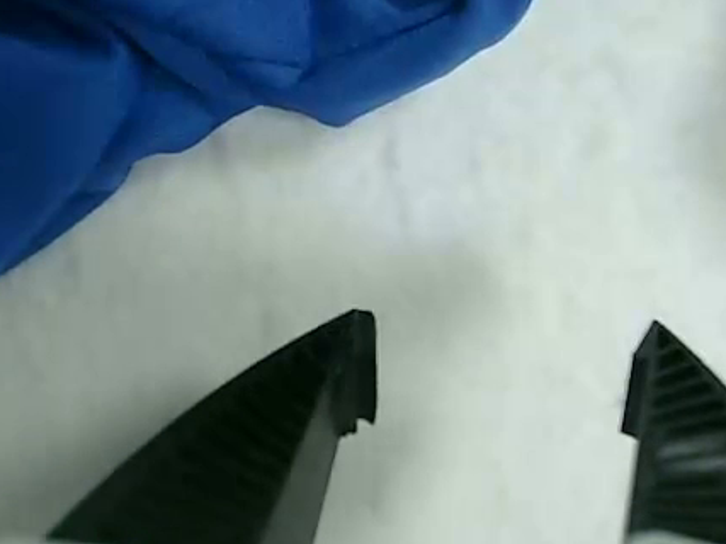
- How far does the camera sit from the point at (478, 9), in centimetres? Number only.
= 15.0
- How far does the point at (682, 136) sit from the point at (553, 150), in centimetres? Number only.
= 3.3
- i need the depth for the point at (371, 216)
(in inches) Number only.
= 6.4
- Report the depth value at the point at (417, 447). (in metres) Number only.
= 0.152
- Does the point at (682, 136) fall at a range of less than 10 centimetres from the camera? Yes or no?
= No.
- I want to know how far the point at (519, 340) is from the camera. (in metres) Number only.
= 0.160
